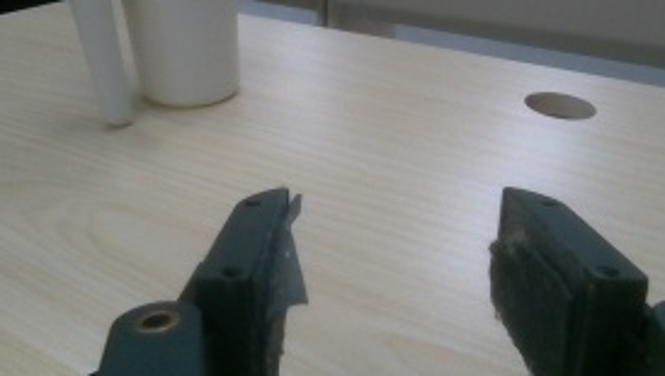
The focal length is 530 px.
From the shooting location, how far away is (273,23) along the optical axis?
54.4cm

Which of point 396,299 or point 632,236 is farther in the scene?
point 632,236

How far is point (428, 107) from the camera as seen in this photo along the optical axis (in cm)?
37.1

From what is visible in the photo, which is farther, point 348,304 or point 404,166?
point 404,166

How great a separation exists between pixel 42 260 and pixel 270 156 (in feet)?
0.424

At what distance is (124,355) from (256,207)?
0.039m

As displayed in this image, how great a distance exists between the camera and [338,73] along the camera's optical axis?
0.423 meters

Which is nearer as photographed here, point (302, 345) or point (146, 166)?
point (302, 345)

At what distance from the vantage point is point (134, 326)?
66 millimetres

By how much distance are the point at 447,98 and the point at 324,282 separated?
0.216m

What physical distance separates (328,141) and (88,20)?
15.1 centimetres

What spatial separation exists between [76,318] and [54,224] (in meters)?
0.068

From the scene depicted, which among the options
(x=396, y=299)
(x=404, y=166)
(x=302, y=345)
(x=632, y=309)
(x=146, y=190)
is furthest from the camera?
(x=404, y=166)

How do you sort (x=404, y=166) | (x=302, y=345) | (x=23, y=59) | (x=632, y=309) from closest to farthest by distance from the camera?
(x=632, y=309) < (x=302, y=345) < (x=404, y=166) < (x=23, y=59)

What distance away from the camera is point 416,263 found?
23.0 centimetres

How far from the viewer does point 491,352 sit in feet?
0.619

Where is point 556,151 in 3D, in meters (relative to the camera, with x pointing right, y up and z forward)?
(0.137, 0.022, 0.318)

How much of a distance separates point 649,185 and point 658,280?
0.085m

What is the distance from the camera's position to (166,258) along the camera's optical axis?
0.230 meters

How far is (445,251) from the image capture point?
23.7 centimetres

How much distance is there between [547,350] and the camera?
0.080m

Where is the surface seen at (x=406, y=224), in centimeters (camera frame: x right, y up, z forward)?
(3.6, -1.8, 25.4)

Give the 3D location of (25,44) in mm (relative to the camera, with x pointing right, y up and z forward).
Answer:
(-270, 126, 470)
